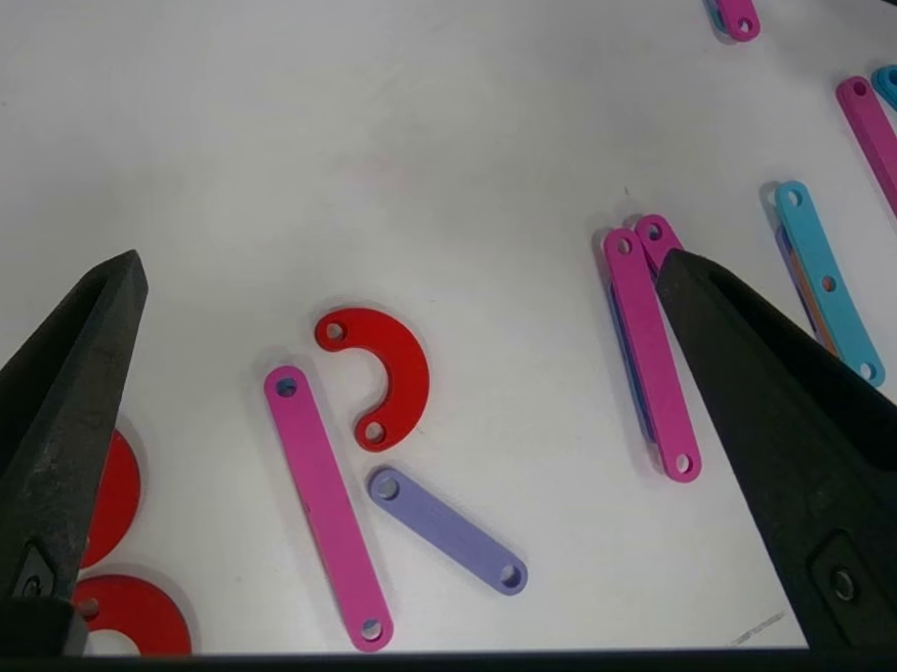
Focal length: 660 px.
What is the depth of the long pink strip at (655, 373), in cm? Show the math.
Real size ~ 13.0 cm
Opposite edges: (617, 229), (685, 481)
Apparent size = sqrt((685 - 617)**2 + (481 - 229)**2) = 261 px
Depth = focal length * real size / apparent size = 660 * 13.0 / 261 = 32.9 cm
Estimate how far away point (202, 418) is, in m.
0.30
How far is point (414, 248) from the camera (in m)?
0.33
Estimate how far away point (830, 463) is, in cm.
8.1
